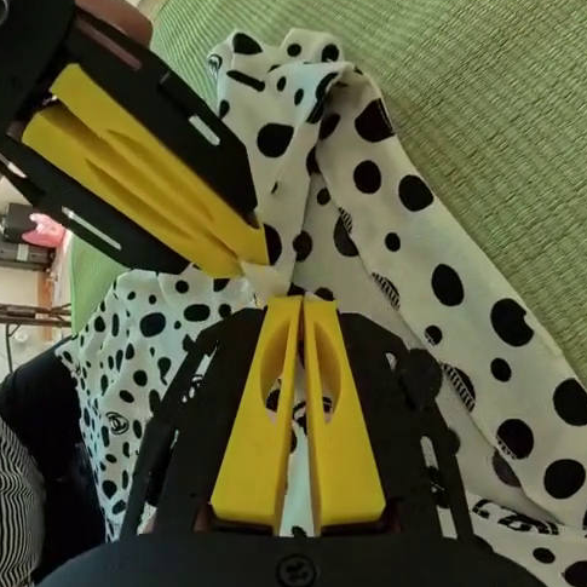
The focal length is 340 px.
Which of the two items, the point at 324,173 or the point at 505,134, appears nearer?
the point at 505,134

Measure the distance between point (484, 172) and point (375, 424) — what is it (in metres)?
0.12

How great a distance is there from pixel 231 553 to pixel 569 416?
0.12 metres

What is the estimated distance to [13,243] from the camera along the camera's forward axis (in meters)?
2.86

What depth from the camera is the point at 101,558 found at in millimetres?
41

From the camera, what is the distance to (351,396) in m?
0.08

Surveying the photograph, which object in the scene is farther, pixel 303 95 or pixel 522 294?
pixel 303 95

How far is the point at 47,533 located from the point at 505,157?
0.74m

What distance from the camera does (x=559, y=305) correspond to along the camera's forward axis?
108 millimetres

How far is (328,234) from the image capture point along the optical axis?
0.18 m

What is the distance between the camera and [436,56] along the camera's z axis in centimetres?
14.6

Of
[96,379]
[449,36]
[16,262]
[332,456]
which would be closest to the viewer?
[332,456]

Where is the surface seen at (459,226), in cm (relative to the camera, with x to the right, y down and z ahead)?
(7.1, -2.9, 13.4)

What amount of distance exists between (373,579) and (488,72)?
0.19 meters

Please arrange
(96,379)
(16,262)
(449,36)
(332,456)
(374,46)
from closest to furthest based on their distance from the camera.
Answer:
1. (332,456)
2. (449,36)
3. (374,46)
4. (96,379)
5. (16,262)

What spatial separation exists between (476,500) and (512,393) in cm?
4.8

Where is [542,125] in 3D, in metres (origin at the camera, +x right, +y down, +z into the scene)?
(0.106, -0.073, 0.113)

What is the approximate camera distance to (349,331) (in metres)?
0.10

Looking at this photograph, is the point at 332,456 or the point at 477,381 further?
the point at 477,381

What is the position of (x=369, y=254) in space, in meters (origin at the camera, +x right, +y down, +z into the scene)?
(0.038, -0.019, 0.165)

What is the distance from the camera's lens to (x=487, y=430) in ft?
0.39

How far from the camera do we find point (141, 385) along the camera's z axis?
0.30 metres

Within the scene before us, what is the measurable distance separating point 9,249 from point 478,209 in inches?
161.92
